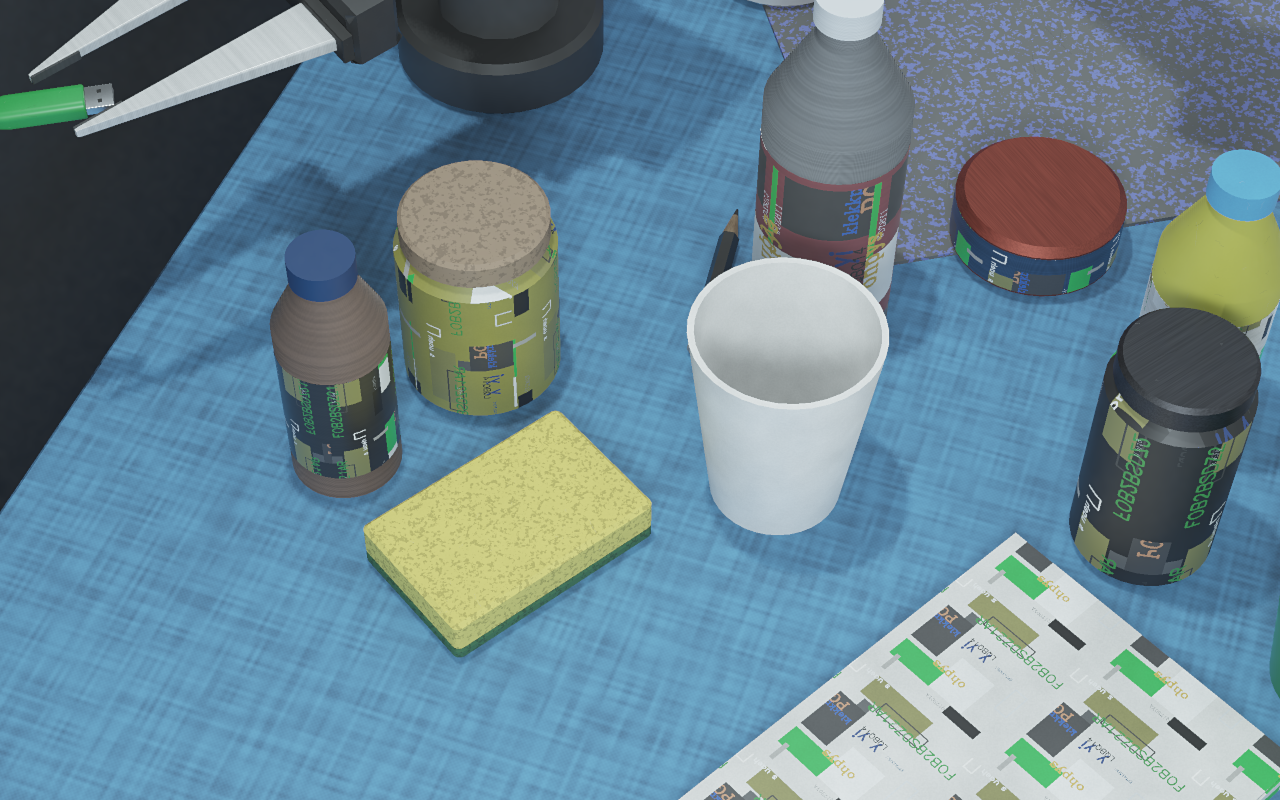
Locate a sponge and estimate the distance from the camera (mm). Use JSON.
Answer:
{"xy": [507, 532], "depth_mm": 1044}

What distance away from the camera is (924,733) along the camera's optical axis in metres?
0.99

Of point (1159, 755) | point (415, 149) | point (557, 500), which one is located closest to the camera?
point (1159, 755)

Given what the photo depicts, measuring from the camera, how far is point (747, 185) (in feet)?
4.00

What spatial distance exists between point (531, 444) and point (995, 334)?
0.24 metres

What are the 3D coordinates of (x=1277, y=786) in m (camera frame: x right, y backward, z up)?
(0.267, -0.985, -0.162)

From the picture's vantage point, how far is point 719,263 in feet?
3.84

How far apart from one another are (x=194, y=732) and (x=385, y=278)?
271 mm

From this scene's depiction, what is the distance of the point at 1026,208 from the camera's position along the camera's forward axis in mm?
1157

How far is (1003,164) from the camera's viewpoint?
1177 millimetres

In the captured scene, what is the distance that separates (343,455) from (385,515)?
36mm

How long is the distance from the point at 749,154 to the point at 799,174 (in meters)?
0.18

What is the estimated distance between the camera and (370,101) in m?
1.26

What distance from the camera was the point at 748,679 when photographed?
102.5cm

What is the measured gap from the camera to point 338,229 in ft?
3.92

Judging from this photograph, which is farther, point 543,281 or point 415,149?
point 415,149

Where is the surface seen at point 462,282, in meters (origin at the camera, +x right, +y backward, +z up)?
(-0.079, -1.044, 0.052)

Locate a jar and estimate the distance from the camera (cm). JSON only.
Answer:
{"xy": [478, 287], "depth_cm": 104.6}

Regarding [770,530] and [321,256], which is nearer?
[321,256]
